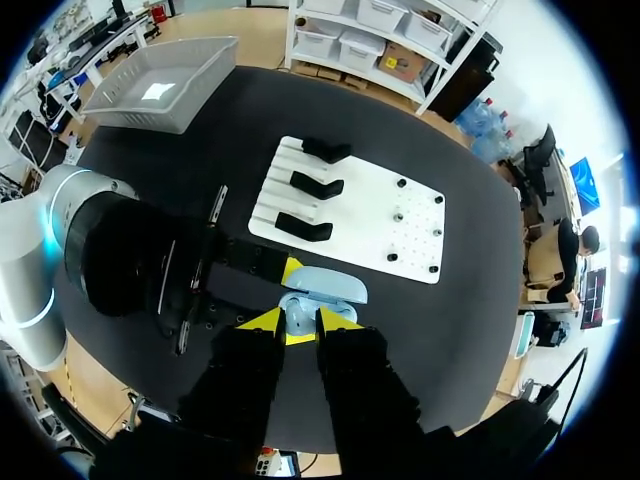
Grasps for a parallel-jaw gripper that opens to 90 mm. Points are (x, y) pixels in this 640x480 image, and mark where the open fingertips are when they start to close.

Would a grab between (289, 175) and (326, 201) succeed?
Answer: No

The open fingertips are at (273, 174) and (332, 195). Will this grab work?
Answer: No

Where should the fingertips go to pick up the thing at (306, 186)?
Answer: [[309, 203], [317, 176]]

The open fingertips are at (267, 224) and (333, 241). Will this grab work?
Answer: Yes

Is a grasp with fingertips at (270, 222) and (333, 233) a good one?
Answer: Yes

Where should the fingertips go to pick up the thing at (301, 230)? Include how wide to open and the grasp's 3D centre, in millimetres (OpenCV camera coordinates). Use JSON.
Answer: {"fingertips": [[270, 219], [331, 241]], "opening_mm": 81, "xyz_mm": [-8, -4, 264]}

